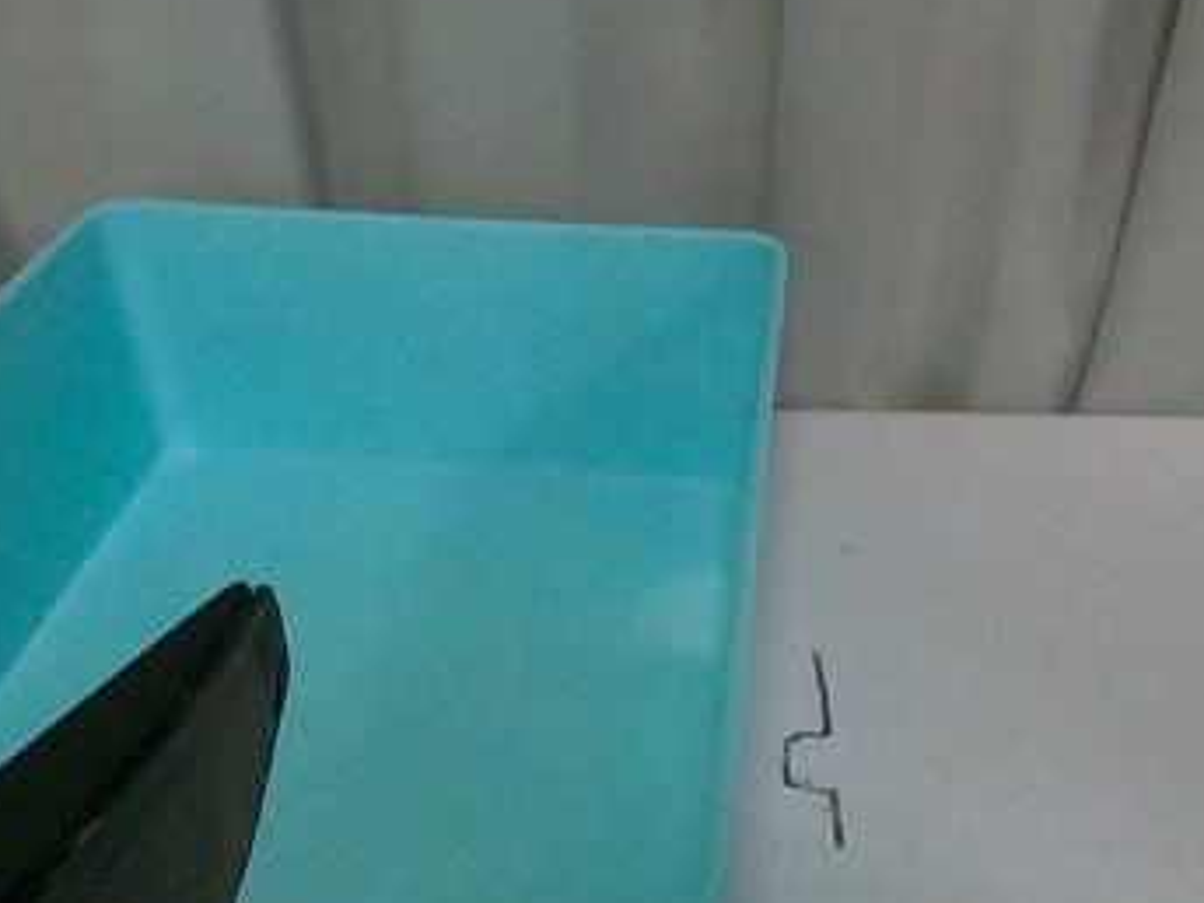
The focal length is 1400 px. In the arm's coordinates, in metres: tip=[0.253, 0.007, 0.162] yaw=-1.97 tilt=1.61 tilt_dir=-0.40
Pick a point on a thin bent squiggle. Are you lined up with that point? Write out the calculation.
Thin bent squiggle: at (824, 729)
Going straight down, the gripper lands: below the image
Offset right in the image ≈ 0.034 m
Offset up in the image ≈ 0.228 m
Image right, in the arm's axes = (cos(yaw), sin(yaw)) = (cos(-1.97), sin(-1.97)) = (-0.389, -0.921)
Image up, in the arm's axes = (-sin(yaw), cos(yaw)) = (0.921, -0.389)
Move = offset right × image right + offset up × image up = 0.034 × (-0.389, -0.921) + 0.228 × (0.921, -0.389) = (0.197, -0.120) m
New position = tip + move = (0.253, 0.007) + (0.197, -0.120) = (0.450, -0.113) m
Distance to move = √(0.197² + (-0.120)²) = 0.231 m
Lined up (within 0.02 m)? 0.231 ≥ 0.02, so no
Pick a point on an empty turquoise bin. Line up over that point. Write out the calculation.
Empty turquoise bin: at (425, 232)
Going straight down, the gripper lands: below the image
Offset right in the image ≈ -0.097 m
Offset up in the image ≈ 0.345 m
Image right, in the arm's axes = (cos(yaw), sin(yaw)) = (cos(-1.97), sin(-1.97)) = (-0.389, -0.921)
Image up, in the arm's axes = (-sin(yaw), cos(yaw)) = (0.921, -0.389)
Move = offset right × image right + offset up × image up = -0.097 × (-0.389, -0.921) + 0.345 × (0.921, -0.389) = (0.355, -0.045) m
New position = tip + move = (0.253, 0.007) + (0.355, -0.045) = (0.608, -0.038) m
Distance to move = √(0.355² + (-0.045)²) = 0.358 m
Lined up before moving (within 0.02 m)? 0.358 ≥ 0.02, so no
